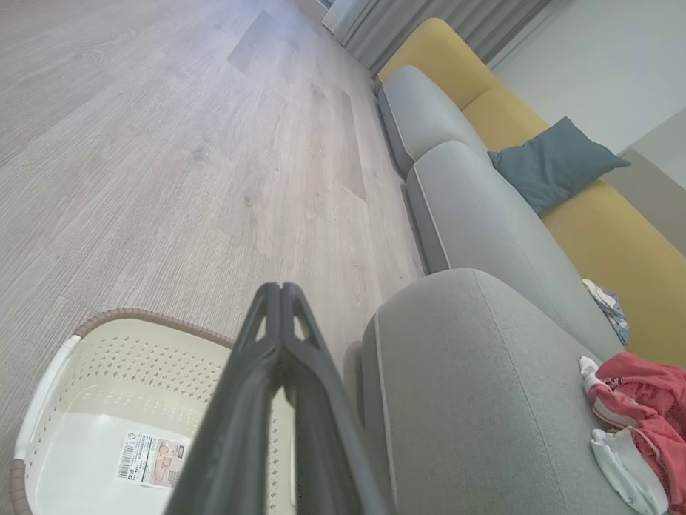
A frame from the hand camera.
What's the camera's distance to the teal cushion at (551,164)?
[A] 95 cm [B] 181 cm
B
please estimate depth for the surface at (579,506)
[A] 43 cm [B] 68 cm
A
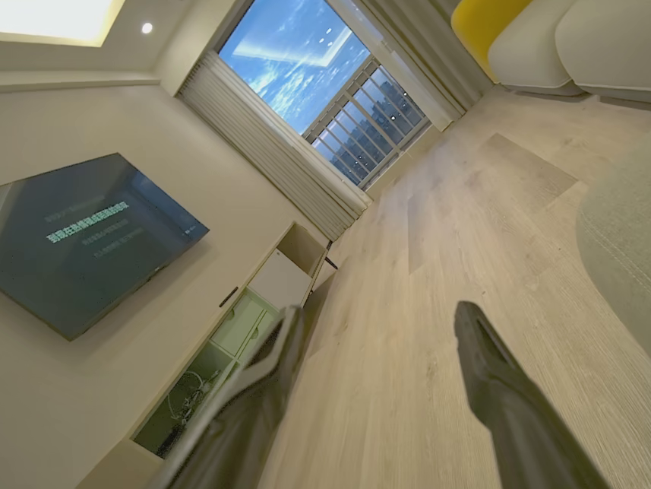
What's the camera's distance to the surface at (389,302)?
[A] 162 cm [B] 40 cm [C] 81 cm
A
please estimate depth for the wall television at (58,239)
[A] 183 cm [B] 394 cm [C] 85 cm
A
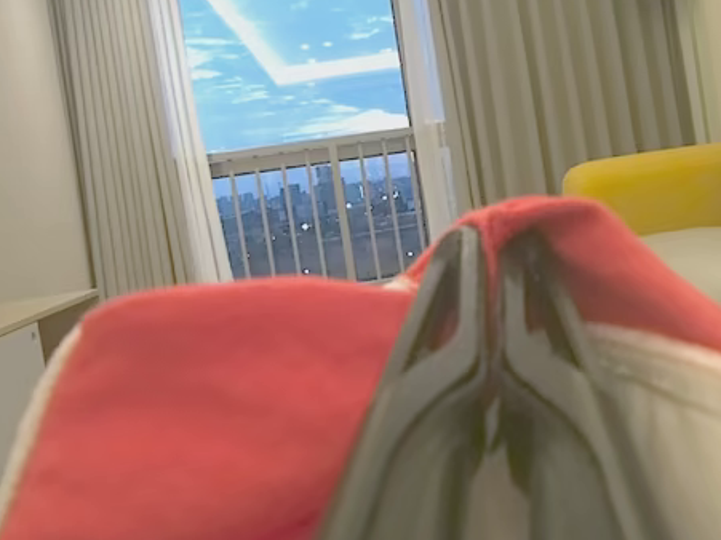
What's the camera's distance to the surface at (114,2)?
[A] 359 cm [B] 171 cm
A
please estimate depth for the surface at (394,114)
[A] 816 cm [B] 87 cm [C] 184 cm [D] 387 cm
D
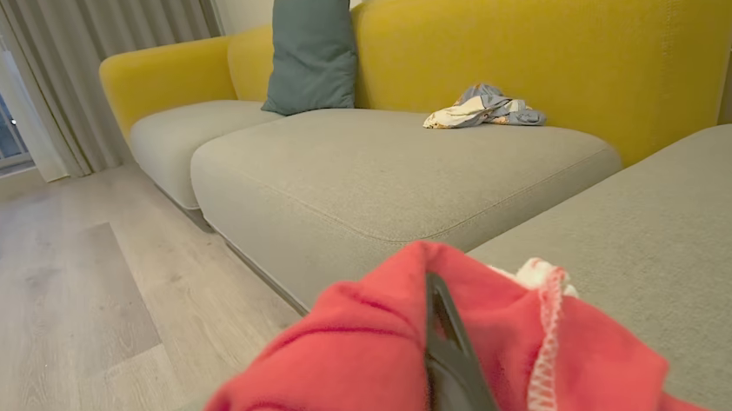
What's the camera's distance to the yellow sofa at (548,36)?
[A] 85 cm [B] 41 cm
A
please estimate depth for the surface at (234,105)
[A] 105 cm [B] 31 cm [C] 193 cm [D] 57 cm
C
